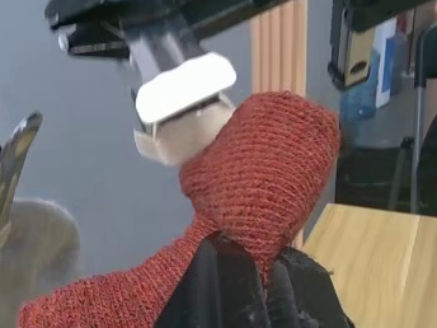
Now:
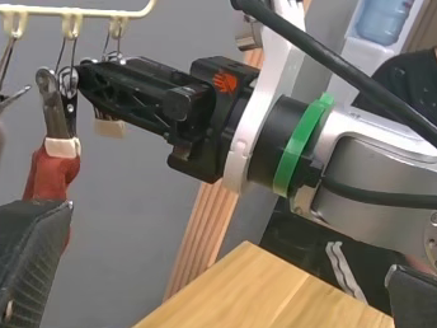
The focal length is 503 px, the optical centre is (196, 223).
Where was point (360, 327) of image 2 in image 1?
out of view
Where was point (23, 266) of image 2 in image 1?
on the gripper
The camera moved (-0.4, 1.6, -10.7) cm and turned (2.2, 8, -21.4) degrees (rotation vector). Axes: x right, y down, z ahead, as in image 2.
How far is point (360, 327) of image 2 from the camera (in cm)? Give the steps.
Same point in image 1: out of view, so can't triangulate
Depth: about 53.4 cm
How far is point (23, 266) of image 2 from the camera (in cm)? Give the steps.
Same point in image 1: it moves with the camera, so can't triangulate
Depth: about 7.3 cm
